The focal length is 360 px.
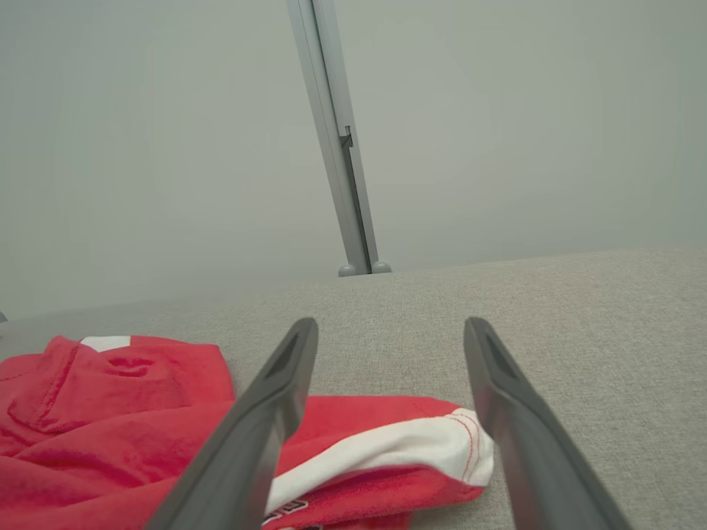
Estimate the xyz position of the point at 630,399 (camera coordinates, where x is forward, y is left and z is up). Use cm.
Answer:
(18.7, -15.7, -7.6)

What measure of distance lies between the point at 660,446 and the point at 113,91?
2.861 ft

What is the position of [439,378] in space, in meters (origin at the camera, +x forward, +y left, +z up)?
(0.231, -0.056, -0.075)

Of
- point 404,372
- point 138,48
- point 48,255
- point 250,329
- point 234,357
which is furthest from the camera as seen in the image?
point 48,255

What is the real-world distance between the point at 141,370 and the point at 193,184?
0.564m

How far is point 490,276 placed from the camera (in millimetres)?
358

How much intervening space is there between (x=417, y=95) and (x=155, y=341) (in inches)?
20.85

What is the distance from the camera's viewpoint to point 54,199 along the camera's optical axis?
79.7cm

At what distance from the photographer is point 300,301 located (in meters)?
0.383

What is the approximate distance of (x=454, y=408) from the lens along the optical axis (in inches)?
7.07

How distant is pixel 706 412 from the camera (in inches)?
6.66

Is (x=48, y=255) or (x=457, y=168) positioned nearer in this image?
(x=457, y=168)

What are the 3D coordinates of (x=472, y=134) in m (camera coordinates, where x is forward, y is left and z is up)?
(0.614, -0.200, 0.219)

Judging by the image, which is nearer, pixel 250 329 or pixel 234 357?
pixel 234 357

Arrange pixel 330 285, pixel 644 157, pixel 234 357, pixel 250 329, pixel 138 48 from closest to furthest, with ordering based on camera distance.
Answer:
pixel 234 357, pixel 250 329, pixel 330 285, pixel 644 157, pixel 138 48

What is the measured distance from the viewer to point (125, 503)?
14.2 centimetres

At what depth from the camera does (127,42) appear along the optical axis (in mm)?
648

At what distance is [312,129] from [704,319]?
60.2 centimetres

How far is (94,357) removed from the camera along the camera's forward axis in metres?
0.249

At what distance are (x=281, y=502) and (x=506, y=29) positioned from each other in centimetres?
65.5

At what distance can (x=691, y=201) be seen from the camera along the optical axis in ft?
1.928

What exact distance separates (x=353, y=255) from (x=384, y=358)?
0.503 meters

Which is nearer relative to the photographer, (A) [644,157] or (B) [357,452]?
(B) [357,452]
